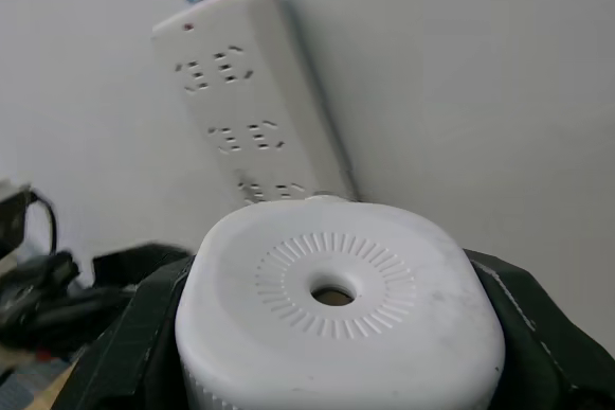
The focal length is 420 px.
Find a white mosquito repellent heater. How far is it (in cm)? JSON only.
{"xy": [341, 342], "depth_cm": 6.5}
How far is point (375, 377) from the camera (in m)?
0.059
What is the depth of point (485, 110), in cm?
19.5
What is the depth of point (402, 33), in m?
0.196
